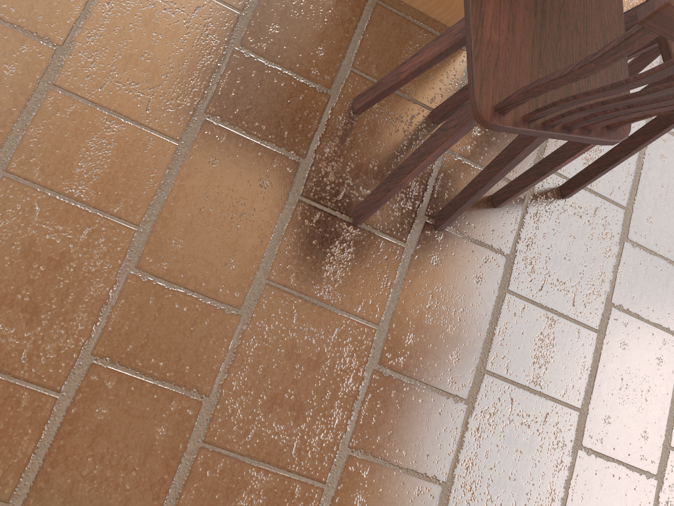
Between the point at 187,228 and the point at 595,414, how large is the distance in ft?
5.17

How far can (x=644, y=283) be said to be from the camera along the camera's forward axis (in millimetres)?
2278

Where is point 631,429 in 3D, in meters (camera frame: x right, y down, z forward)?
(1.08, 0.65, 2.15)

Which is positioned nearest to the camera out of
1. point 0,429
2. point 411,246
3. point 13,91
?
point 0,429

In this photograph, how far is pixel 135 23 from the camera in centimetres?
187

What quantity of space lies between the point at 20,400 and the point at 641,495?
2.08 metres

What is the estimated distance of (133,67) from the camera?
1.84 meters

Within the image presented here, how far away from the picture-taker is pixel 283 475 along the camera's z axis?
5.77ft

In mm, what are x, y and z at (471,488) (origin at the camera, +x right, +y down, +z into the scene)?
(444, 776, 1925)

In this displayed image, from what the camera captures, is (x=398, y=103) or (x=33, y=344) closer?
(x=33, y=344)

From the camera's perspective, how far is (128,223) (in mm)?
1753

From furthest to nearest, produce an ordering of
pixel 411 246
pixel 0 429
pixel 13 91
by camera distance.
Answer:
1. pixel 411 246
2. pixel 13 91
3. pixel 0 429

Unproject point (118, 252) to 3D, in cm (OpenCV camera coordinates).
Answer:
(-65, 0, 173)

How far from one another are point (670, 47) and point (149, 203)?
57.0 inches

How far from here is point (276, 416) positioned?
5.85ft

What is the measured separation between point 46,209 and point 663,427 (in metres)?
2.26

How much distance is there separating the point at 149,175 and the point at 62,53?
455mm

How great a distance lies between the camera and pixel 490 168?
1.66m

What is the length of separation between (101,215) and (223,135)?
0.45m

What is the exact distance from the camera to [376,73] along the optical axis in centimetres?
209

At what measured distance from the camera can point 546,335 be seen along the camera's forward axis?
2111mm

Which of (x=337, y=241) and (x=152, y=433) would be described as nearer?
(x=152, y=433)
